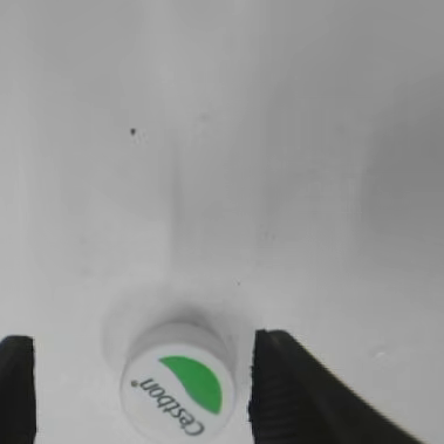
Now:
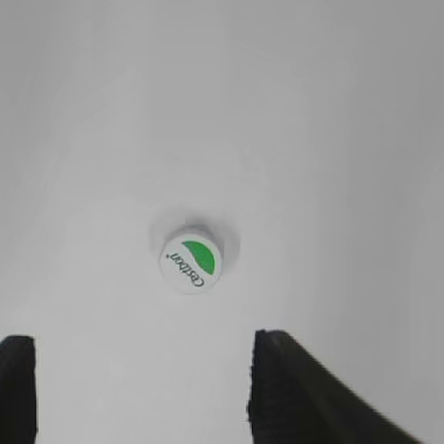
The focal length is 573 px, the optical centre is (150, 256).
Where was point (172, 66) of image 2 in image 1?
[118, 27]
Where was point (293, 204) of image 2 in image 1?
[363, 276]
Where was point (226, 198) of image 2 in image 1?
[237, 270]
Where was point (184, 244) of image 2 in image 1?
[163, 362]
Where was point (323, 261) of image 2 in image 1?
[422, 375]
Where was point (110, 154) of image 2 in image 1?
[16, 200]
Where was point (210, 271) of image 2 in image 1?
[214, 408]
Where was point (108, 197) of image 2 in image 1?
[20, 277]
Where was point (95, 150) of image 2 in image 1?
out of view
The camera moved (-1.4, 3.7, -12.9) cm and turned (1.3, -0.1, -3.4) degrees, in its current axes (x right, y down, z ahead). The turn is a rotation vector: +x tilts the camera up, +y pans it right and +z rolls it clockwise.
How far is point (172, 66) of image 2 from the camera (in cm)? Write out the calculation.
In image 1: (118, 27)
Lens distortion: small
Corrected for the turn = (118, 27) rotated by (-1.3, 0.1, 3.4) degrees = (132, 41)
Shift in x = 132 - 172 = -40 px
Pixels from centre = 132 - 150 = -18 px
Depth = (focal length · move right - pixels from centre · move ahead) / shift = (573 · (-1.4) - (-18) · (-12.9)) / (-40) = (-802.2 - 232.2) / (-40) = -1034.4 / (-40) = 25.9 cm
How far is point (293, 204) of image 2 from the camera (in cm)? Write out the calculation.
In image 1: (363, 276)
Lens distortion: small
Corrected for the turn = (363, 276) rotated by (-1.3, 0.1, 3.4) degrees = (362, 302)
Shift in y = 302 - 204 = 98 px
Pixels from centre = 302 - 256 = 46 px
Depth = (focal length · move down - pixels from centre · move ahead) / shift = (573 · 3.7 - 46 · (-12.9)) / 98 = (2120.1 - (-593.4)) / 98 = 2713.5 / 98 = 27.7 cm
